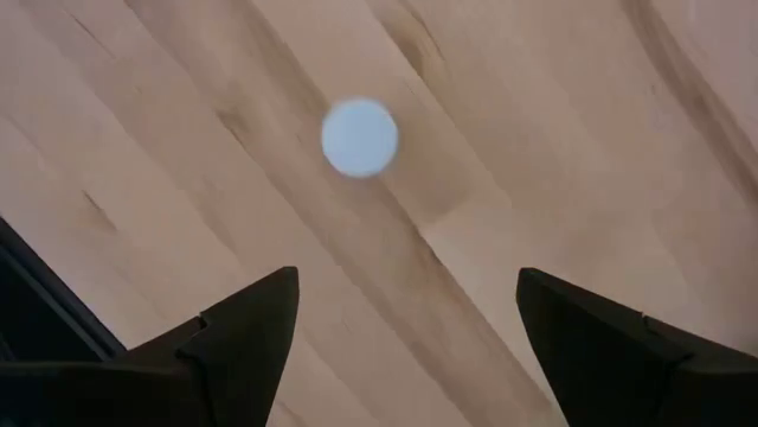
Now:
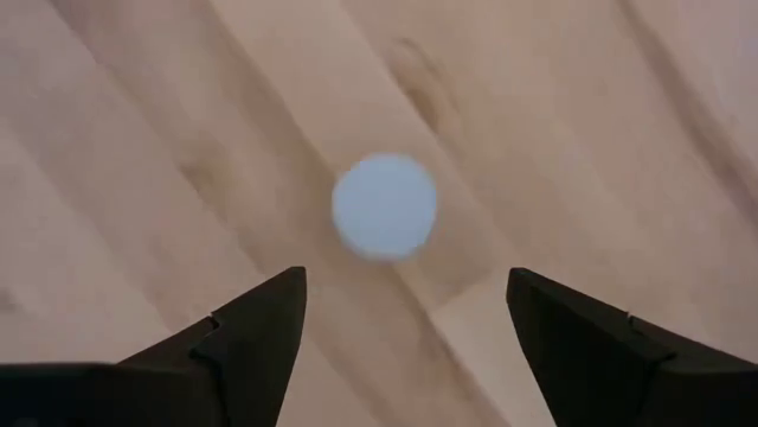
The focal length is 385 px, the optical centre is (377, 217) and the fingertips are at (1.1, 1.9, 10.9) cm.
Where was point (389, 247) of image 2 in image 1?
[361, 167]
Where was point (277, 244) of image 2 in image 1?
[293, 172]
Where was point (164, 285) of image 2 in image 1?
[213, 209]
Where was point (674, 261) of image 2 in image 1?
[643, 187]
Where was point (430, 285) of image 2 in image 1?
[420, 206]
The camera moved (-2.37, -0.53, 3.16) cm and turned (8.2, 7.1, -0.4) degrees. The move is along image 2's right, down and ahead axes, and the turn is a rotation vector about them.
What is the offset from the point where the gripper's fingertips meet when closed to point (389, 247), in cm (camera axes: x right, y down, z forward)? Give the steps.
In image 1: (361, 167)
Lens distortion: small
Without the rotation = (361, 167) rotated by (-8.2, -7.1, 0.4) degrees = (313, 222)
Shift in x = 313 - 389 = -76 px
Pixels from centre = 313 - 377 = -64 px
Depth = (focal length * move right - pixels from centre * move ahead) / shift = (385 * (-2.37) - (-64) * 3.16) / (-76) = (-912.45 - (-202.24)) / (-76) = -710.21 / (-76) = 9.3 cm
Right of the camera = (x - centre x) * depth / focal length = (389 - 377) * 9.3 / 385 = 0.3 cm
Down from the camera = (y - centre y) * depth / focal length = (247 - 217) * 9.3 / 385 = 0.7 cm
From the fingertips = (right, down, depth) - fingertips = (0.3, 0.7, 9.3) - (1.1, 1.9, 10.9) = (-0.8, -1.2, -1.6) cm
Between the fingers? maybe
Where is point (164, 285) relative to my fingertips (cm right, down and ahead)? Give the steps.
In image 1: (213, 209)
Lens distortion: small
Without the rotation = (213, 209) rotated by (-8.2, -7.1, 0.4) degrees = (151, 264)
Shift in y = 264 - 285 = -21 px
Pixels from centre = 264 - 217 = 47 px
Depth = (focal length * move down - pixels from centre * move ahead) / shift = (385 * (-0.53) - 47 * 3.16) / (-21) = (-204.05 - 148.52) / (-21) = -352.57 / (-21) = 16.8 cm
Right of the camera = (x - centre x) * depth / focal length = (164 - 377) * 16.8 / 385 = -9.3 cm
Down from the camera = (y - centre y) * depth / focal length = (285 - 217) * 16.8 / 385 = 3.0 cm
From the fingertips = (right, down, depth) - fingertips = (-9.3, 3.0, 16.8) - (1.1, 1.9, 10.9) = (-10.4, 1.1, 5.9) cm
Between the fingers? no
